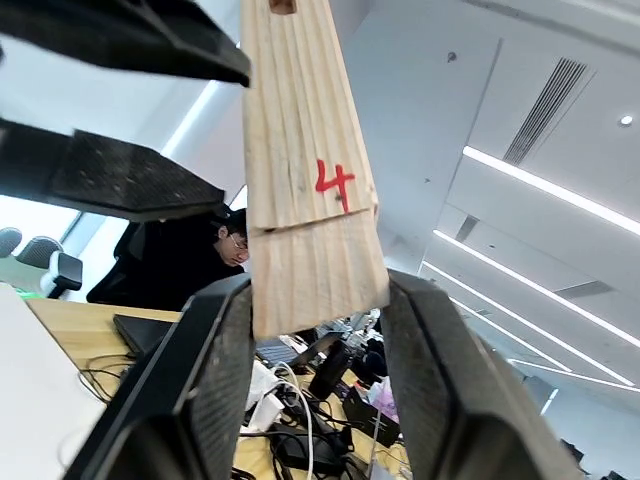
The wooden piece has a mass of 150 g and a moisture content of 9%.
Operator: Distance of the point at column 287, row 149 from the lens, in cm?
Robot: 10.5
Operator: Is it the point at column 166, row 21 or the spot seen at column 305, row 181 that's closer to the camera?
Robot: point at column 166, row 21
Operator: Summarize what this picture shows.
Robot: Black gripper jaws are around a piece of marked wood in a bright office, with a person and a cluttered desk in the background.
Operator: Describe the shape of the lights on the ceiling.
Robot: The ceiling lights are long, thin, straight strips.
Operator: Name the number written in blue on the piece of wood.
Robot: The number is red, and it's a 4.
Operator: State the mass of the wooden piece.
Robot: The wooden piece has a mass of 150 g.
